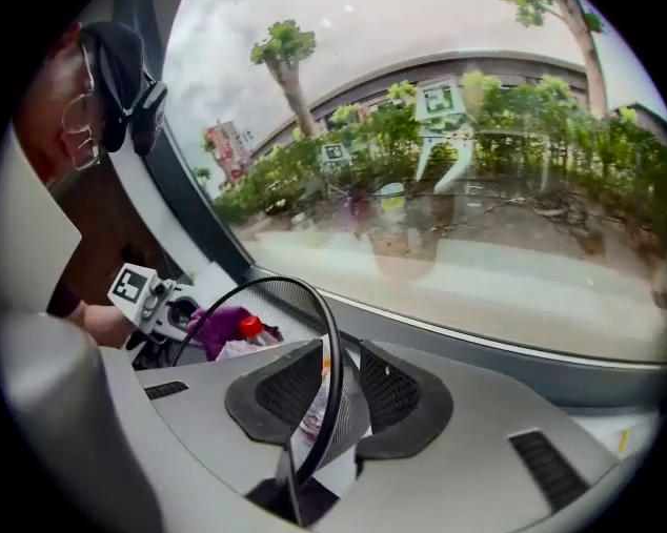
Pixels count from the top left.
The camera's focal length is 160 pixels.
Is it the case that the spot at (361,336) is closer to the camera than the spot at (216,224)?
Yep
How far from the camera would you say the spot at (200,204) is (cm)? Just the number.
50.7
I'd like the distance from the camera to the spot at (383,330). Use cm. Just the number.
30.5
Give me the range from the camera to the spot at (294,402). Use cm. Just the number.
7.0
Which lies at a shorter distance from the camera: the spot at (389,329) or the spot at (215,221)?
spot at (389,329)
